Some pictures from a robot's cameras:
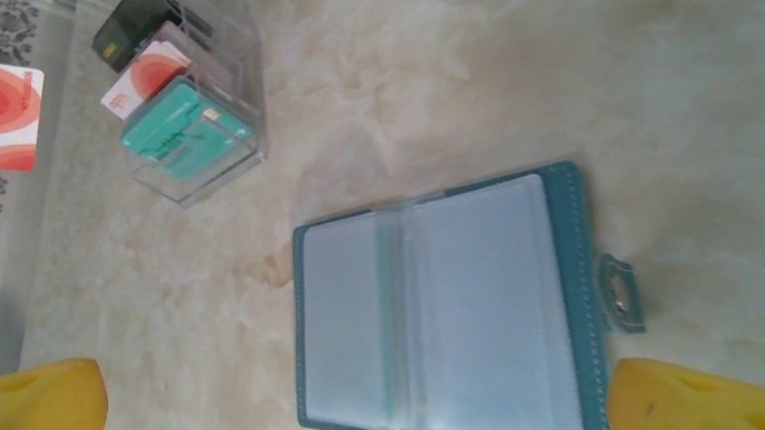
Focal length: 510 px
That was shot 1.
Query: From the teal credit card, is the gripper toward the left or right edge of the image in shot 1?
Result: right
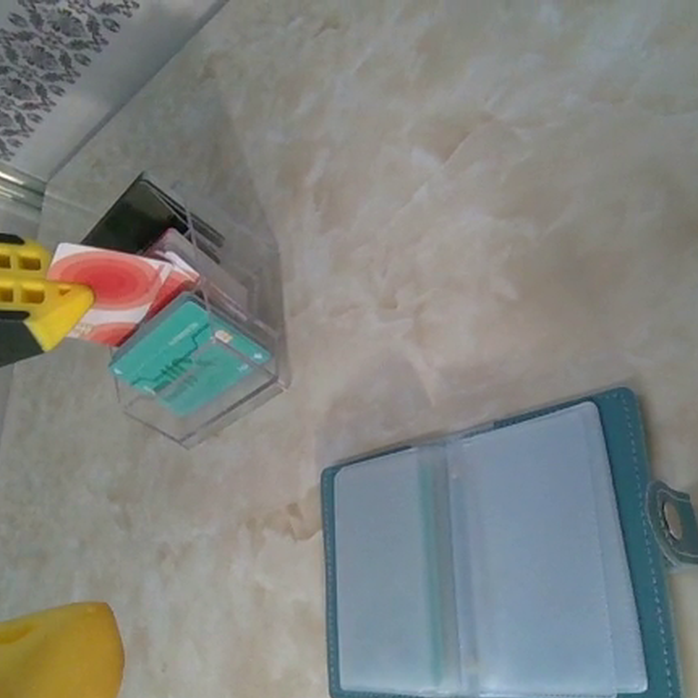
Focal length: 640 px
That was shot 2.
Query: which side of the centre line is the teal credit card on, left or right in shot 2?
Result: left
